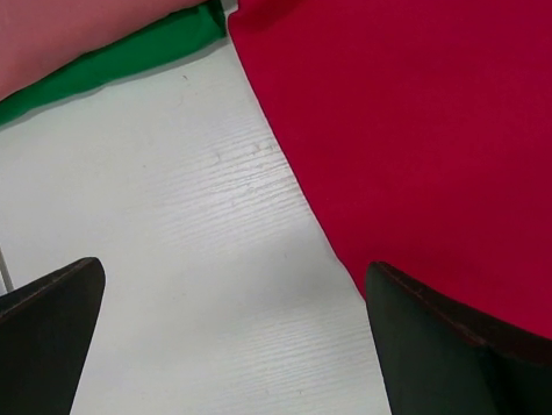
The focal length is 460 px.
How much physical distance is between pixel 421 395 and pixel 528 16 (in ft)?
0.964

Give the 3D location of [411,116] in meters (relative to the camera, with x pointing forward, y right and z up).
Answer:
(0.316, 0.092, 0.062)

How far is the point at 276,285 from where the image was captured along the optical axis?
336 mm

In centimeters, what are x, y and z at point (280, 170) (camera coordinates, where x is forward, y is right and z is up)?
(33.4, 0.3, 2.7)

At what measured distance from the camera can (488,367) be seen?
0.076 m

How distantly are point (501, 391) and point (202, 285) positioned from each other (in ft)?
0.941

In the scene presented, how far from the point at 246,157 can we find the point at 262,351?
0.145 metres

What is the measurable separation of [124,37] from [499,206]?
0.927ft

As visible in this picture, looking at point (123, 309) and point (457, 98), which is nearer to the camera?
point (457, 98)

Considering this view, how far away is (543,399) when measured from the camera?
0.062 meters

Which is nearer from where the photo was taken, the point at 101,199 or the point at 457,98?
the point at 457,98

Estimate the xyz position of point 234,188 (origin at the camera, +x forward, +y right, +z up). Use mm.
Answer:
(338, -31, 14)

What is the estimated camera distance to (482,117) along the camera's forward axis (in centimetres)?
31.1

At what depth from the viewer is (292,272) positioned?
1.096 feet

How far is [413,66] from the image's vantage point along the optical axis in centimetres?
31.5

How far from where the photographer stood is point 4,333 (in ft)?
0.287

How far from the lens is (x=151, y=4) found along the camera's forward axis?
0.297 meters

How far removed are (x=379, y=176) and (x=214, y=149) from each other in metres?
0.121

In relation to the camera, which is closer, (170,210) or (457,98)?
(457,98)

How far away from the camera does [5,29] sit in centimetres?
30.3

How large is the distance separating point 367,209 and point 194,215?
12.7cm
